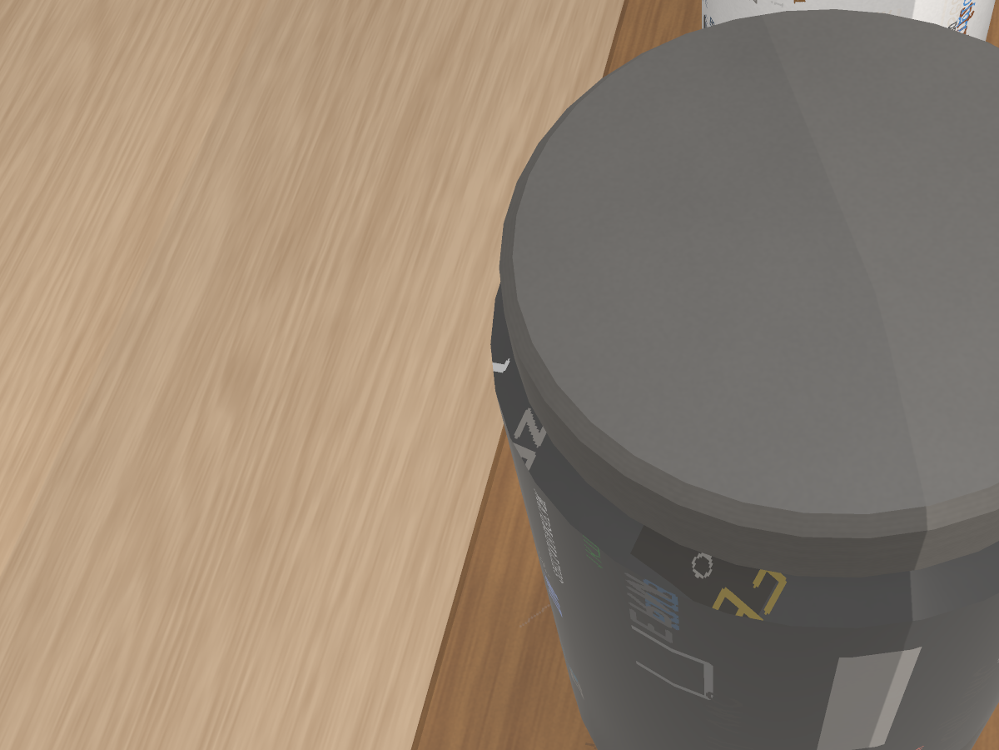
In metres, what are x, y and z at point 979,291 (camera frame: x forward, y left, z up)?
(0.161, -0.058, 0.010)

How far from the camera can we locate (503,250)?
17.6 centimetres

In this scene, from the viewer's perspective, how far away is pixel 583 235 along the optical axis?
173 mm

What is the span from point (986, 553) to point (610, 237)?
60mm

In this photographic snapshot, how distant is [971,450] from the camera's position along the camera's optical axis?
15.0 cm

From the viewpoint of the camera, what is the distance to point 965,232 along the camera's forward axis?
0.543 feet

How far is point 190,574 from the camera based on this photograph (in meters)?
1.192

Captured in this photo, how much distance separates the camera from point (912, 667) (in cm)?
17.7

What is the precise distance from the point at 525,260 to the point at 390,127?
51.16 inches

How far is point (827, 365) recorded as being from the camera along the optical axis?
158mm

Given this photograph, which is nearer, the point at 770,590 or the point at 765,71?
the point at 770,590

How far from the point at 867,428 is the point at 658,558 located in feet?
0.102

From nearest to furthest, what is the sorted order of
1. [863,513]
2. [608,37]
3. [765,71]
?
[863,513] → [765,71] → [608,37]

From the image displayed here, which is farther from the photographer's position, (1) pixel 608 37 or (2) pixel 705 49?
(1) pixel 608 37

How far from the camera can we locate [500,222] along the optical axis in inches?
53.31

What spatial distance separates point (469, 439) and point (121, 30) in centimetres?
71.6

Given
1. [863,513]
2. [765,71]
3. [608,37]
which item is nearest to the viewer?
[863,513]

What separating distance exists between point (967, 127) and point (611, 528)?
0.070 metres

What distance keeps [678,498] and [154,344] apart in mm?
1232

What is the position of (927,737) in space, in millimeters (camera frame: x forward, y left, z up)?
(211, -67, -57)

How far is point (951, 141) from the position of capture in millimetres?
173

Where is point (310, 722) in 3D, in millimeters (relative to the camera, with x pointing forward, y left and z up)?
(1106, 156, -286)
